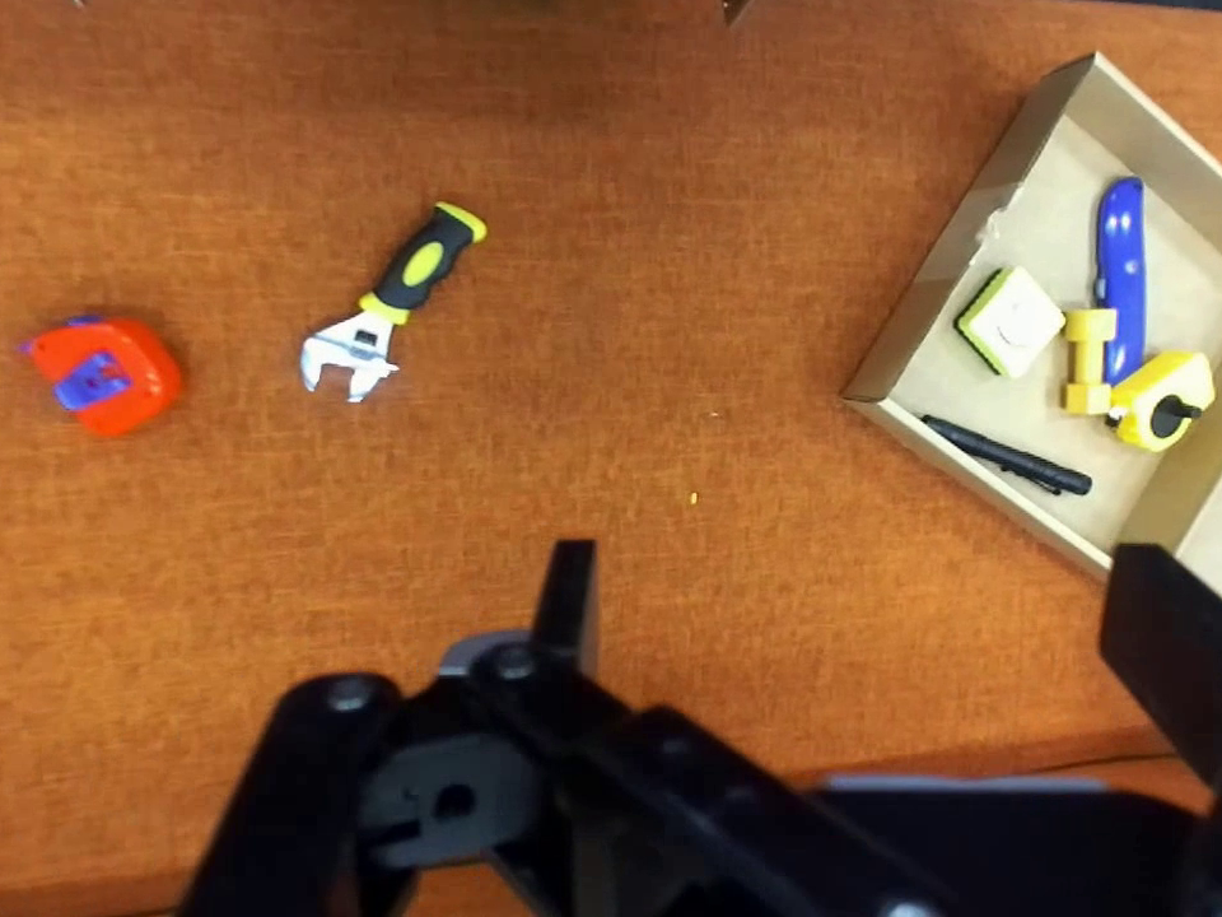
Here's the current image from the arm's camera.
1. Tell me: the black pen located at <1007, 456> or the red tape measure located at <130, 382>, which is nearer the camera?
the red tape measure
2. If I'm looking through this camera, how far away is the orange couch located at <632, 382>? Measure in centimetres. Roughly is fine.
about 56 centimetres
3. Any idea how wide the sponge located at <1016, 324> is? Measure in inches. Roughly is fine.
about 2 inches
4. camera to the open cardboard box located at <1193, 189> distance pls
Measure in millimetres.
about 608 millimetres
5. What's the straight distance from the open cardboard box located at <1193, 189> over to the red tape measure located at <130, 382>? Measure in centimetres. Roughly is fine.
about 64 centimetres
